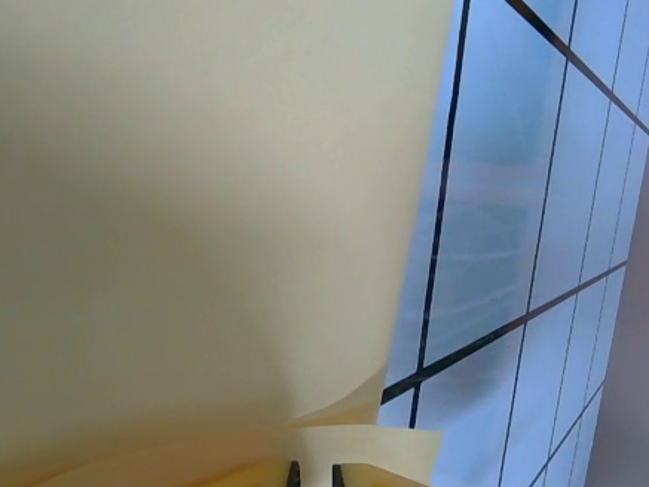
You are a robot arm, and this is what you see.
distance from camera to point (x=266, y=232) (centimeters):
8.9
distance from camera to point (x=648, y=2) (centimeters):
34.8
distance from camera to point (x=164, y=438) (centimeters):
7.6
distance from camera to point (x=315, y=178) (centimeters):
9.7
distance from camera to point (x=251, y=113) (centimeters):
8.3
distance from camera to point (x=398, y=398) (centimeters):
14.1
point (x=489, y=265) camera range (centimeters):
18.3
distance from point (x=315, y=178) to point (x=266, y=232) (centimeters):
1.4
